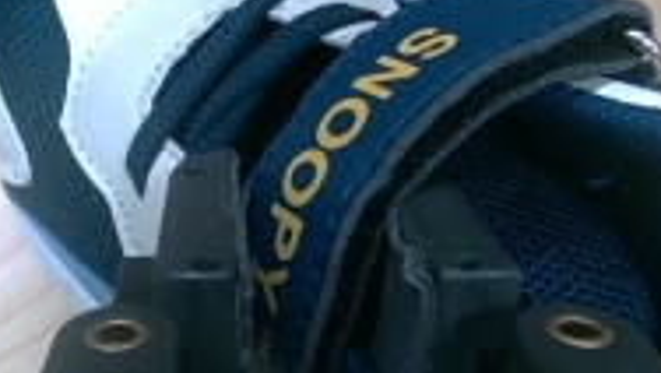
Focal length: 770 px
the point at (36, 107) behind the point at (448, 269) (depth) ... 6.6 centimeters
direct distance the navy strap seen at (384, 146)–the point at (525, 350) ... 3.1 centimeters
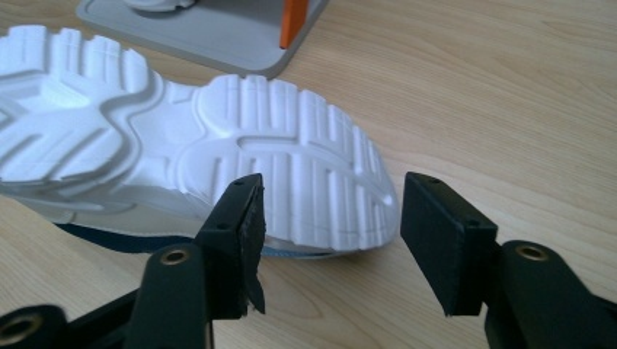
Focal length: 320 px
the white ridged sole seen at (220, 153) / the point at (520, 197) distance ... 18.9 centimeters
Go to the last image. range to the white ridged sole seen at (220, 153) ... 14.4 centimeters
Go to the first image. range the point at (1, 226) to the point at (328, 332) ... 14.1 centimeters
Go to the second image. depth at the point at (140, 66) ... 15.7 centimeters
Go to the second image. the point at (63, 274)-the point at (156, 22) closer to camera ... the point at (63, 274)
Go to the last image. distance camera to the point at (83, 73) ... 14.3 centimeters
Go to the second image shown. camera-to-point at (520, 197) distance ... 20.3 centimeters
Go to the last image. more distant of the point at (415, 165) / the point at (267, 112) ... the point at (415, 165)
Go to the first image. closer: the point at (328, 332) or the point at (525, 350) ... the point at (525, 350)
